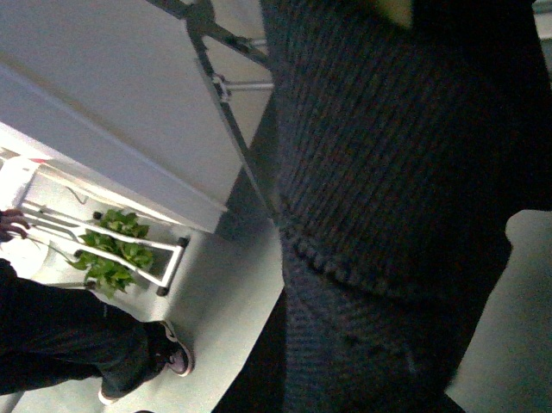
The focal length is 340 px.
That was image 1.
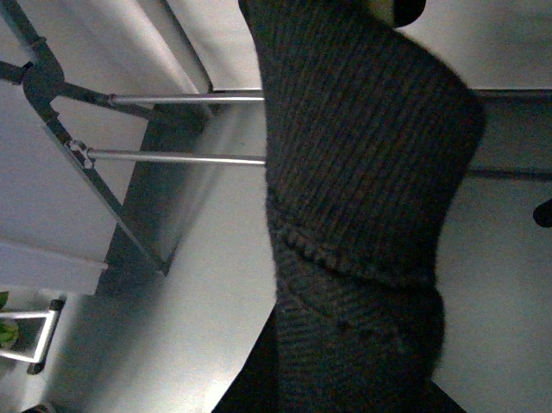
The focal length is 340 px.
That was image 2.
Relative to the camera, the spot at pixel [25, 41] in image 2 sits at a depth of 73 cm.
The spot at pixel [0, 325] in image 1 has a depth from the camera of 82 cm.
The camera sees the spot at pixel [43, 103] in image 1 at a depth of 84 cm.
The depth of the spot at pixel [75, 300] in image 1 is 96 cm.
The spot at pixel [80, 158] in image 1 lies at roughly 95 cm from the camera.
